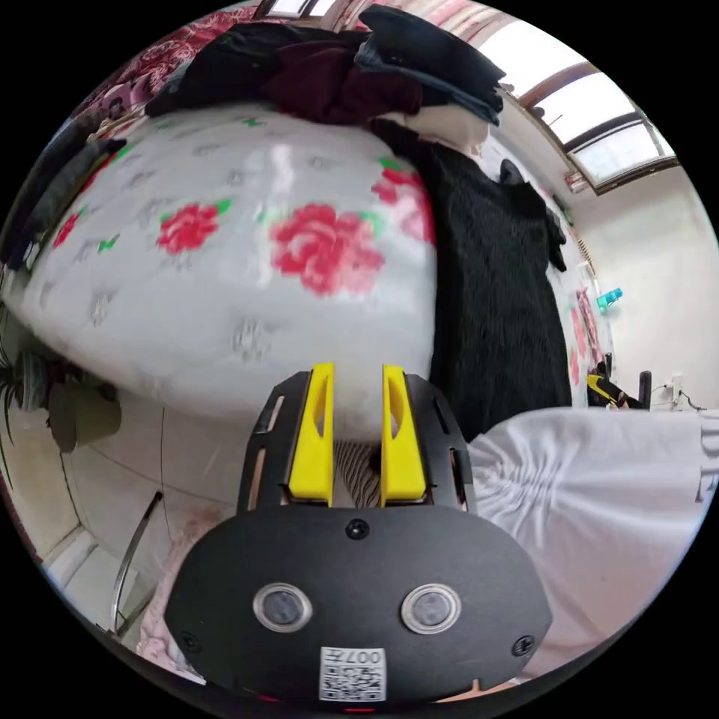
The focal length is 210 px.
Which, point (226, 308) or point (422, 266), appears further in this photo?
point (422, 266)

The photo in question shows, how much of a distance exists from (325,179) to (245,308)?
0.28 m

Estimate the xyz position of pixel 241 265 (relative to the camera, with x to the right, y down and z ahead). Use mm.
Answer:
(-154, -124, 220)

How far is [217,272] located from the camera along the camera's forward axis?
0.21 metres

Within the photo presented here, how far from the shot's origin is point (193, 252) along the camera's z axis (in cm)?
19.7

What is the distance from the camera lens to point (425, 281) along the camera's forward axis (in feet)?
1.05

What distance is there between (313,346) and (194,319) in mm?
147

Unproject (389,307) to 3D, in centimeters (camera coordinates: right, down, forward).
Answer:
(3.5, -8.0, 28.8)

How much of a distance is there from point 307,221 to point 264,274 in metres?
0.11

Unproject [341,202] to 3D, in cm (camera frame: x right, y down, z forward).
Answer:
(-3.7, -26.6, 28.6)

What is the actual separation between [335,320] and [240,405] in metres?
0.15

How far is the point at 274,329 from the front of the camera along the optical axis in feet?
0.74

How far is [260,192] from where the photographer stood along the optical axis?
0.24 m

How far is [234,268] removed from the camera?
21.7 cm

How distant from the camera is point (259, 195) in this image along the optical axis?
0.24 m

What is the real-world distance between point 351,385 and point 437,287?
222 mm

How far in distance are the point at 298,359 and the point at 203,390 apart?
119mm

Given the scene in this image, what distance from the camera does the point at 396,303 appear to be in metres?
0.29

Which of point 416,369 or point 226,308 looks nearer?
point 226,308

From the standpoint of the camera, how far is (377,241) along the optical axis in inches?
11.75

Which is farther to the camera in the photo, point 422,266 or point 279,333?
point 422,266
